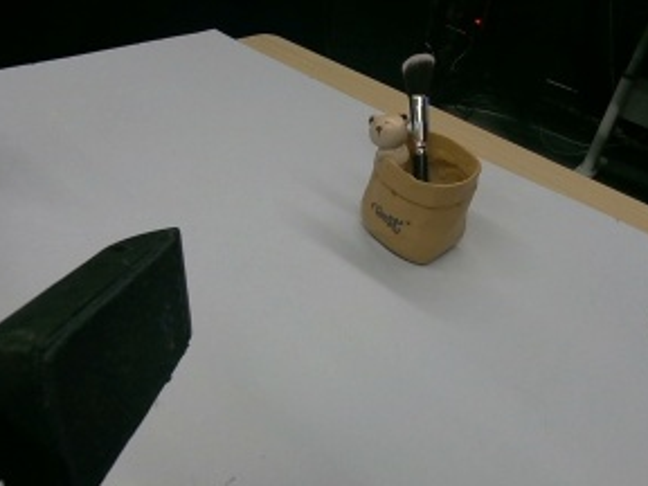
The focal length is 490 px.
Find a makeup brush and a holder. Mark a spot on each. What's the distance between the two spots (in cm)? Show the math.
Makeup brush: pixel (419, 64), depth ≈ 37.0 cm
Holder: pixel (412, 210), depth ≈ 34.8 cm
Gap in the image plane ≈ 11.1 cm
Depth gap = 37.0 - 34.8 = 2.2 cm
Total distance = sqrt(gap in the image plane^2 + depth gap^2) = sqrt(11.1^2 + 2.2^2) = 11.3 cm
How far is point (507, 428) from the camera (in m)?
0.281
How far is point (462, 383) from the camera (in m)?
0.301
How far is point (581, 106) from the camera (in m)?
2.058
